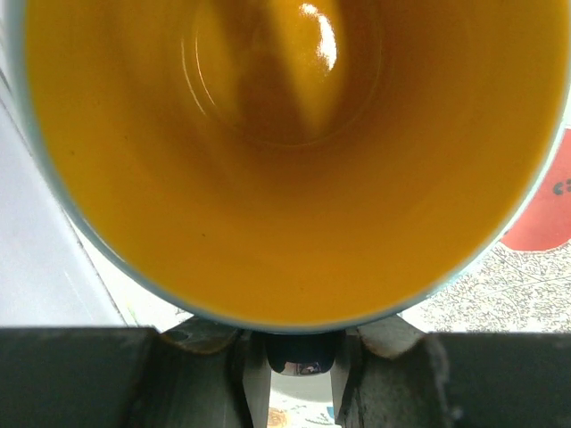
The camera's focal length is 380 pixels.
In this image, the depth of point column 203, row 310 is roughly 7 centimeters.
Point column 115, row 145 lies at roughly 9 centimeters from the camera.
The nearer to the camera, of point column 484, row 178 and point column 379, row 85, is point column 484, row 178.
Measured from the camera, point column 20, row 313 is 30 centimeters away.
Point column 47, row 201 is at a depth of 34 centimeters.
